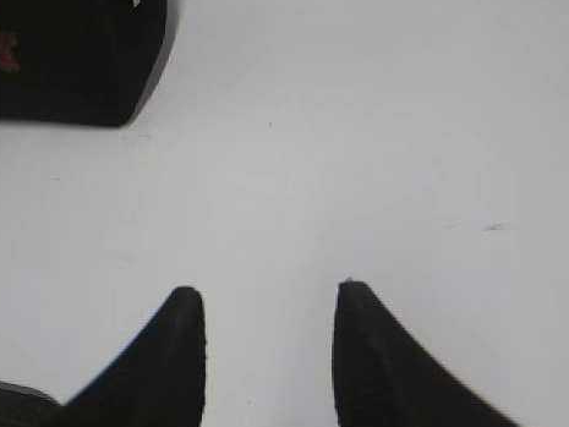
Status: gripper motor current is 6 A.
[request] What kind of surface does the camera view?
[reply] The camera views a plain, pale surface that has a few faint marks.
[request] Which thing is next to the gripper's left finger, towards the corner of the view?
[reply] A partly visible dark object with a curved edge is next to the left finger.
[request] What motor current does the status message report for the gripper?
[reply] The status message reports a gripper motor current of 6 A.
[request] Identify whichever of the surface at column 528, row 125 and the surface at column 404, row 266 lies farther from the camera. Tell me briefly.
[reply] The surface at column 528, row 125, I'd say.
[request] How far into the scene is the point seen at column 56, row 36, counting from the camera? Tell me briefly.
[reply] Approximately 37.7 cm.
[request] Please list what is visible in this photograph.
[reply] A large dark object with a reddish-brown patch, part of another dark object with a curved edge, and two black gripper fingers are visible.
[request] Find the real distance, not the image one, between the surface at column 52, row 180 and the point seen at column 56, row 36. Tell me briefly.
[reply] Roughly 9.2 cm in a straight line.
